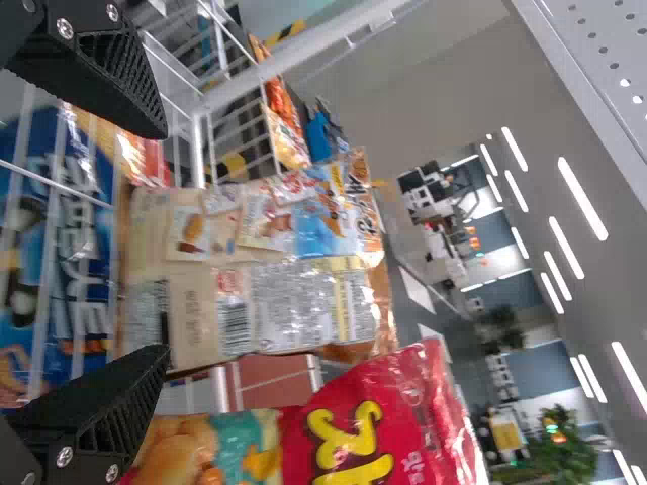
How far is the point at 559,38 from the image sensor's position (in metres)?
0.30

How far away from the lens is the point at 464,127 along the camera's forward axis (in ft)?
6.60

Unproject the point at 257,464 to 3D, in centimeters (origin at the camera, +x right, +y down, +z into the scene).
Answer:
(-4.0, 12.7, 22.3)

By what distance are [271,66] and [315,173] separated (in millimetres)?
202

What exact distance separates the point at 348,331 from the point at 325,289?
0.03 m

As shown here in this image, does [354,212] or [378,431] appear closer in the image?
[378,431]

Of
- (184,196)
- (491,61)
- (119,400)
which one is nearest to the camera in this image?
(119,400)

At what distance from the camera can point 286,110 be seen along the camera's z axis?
1.24 meters

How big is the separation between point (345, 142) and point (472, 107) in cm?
67.3

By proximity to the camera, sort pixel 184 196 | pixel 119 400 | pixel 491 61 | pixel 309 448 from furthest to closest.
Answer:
1. pixel 491 61
2. pixel 184 196
3. pixel 309 448
4. pixel 119 400

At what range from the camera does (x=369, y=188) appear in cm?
31.3

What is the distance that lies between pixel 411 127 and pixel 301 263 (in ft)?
6.03

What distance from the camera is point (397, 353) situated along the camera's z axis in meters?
0.27

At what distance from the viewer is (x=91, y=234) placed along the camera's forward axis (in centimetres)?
33.5

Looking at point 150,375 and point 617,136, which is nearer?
point 150,375

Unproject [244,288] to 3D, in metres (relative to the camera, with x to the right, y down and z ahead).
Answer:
(-0.056, 0.032, 0.264)

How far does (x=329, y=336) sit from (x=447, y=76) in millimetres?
1734

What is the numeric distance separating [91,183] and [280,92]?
3.228 feet

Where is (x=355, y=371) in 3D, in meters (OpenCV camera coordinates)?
(0.018, 0.086, 0.261)

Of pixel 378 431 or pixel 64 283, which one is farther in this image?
pixel 64 283

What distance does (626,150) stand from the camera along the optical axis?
0.25m

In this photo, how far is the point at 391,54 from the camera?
1.69 meters

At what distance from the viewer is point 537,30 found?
31.0cm
